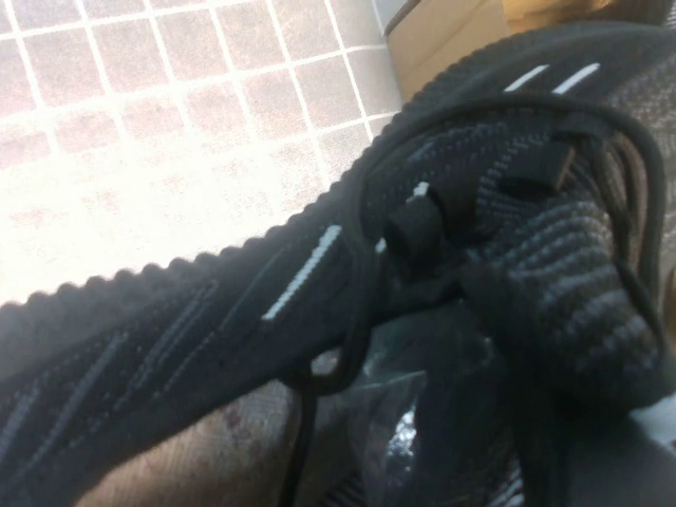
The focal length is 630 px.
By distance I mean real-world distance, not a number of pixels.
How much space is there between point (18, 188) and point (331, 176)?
7.53 inches

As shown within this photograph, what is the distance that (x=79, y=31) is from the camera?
1.269 feet

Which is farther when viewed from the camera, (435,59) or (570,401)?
(435,59)

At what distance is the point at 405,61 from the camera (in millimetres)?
442

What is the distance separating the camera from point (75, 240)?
1.217 feet

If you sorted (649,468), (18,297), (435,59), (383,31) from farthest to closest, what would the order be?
(383,31) > (435,59) > (18,297) > (649,468)

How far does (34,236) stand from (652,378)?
34.8cm

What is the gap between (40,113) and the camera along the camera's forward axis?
0.373 meters

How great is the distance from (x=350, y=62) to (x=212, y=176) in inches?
5.16

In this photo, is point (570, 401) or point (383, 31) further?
point (383, 31)

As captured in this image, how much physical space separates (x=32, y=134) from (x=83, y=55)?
0.191 ft

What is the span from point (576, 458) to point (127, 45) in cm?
38.5

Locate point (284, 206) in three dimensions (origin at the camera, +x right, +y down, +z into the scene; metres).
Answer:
(-0.029, -0.036, 0.419)

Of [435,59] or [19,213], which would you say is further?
[435,59]

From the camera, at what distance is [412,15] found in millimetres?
420

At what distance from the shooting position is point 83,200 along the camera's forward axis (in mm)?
375

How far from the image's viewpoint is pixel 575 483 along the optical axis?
0.075 meters

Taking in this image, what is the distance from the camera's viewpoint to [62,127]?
14.82 inches

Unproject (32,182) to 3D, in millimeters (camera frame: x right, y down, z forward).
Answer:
(-170, -45, 367)

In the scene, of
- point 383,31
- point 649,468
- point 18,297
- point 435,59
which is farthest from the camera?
point 383,31

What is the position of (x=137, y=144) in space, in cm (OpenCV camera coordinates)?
(-11.7, -7.1, 39.0)

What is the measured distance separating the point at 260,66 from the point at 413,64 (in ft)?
0.339

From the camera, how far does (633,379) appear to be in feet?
0.294
